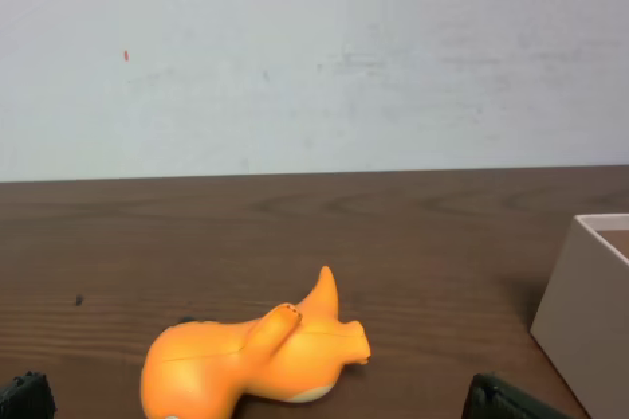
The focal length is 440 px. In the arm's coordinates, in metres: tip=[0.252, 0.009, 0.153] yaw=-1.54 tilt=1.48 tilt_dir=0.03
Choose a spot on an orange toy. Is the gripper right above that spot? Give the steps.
Orange toy: at (276, 356)
Spot straight below the gripper: below the picture
Error right in the picture ≈ 0.011 m
Error up in the picture ≈ 0.117 m
Picture right, in the arm's axes = (cos(yaw), sin(yaw)) = (cos(-1.54), sin(-1.54)) = (0.031, -1.000)
Picture up, in the arm's axes = (-sin(yaw), cos(yaw)) = (1.000, 0.031)
Move = error right · picture right + error up · picture up = 0.011 · (0.031, -1.000) + 0.117 · (1.000, 0.031) = (0.117, -0.007) m
Goal = tip + move = (0.252, 0.009) + (0.117, -0.007) = (0.369, 0.002) m
Distance to move = √(0.117² + (-0.007)²) = 0.117 m
Lined up (within 0.02 m)? 0.117 ≥ 0.02, so no
